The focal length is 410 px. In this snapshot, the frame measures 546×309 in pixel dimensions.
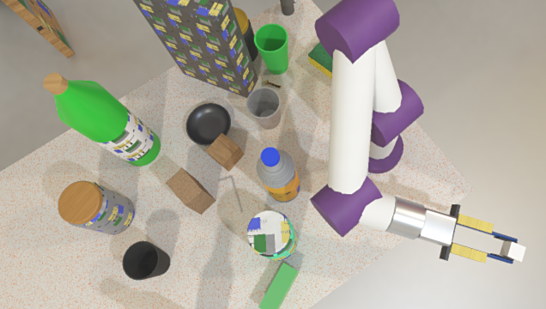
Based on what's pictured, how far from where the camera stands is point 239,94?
94.3 cm

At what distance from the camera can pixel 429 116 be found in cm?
174.2

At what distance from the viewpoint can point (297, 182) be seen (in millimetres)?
794

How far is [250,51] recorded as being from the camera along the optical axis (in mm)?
922

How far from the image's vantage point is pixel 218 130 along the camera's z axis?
3.019ft

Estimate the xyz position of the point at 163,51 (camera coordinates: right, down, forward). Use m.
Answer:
(-0.535, -0.504, 2.035)

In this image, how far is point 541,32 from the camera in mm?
1792

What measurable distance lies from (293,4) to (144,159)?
49.6 cm

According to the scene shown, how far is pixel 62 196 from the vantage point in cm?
77.2

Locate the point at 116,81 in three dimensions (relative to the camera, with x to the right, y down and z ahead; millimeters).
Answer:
(-755, -356, 2018)

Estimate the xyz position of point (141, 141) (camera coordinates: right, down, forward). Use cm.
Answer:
(-26.6, -2.7, 84.6)

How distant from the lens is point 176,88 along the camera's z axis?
97.4 centimetres

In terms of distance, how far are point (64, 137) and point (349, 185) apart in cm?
70.4

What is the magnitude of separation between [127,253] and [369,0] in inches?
24.06

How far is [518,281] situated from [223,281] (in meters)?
1.241

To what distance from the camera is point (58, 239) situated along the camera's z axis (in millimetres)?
897

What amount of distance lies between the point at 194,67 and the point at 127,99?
0.642 ft
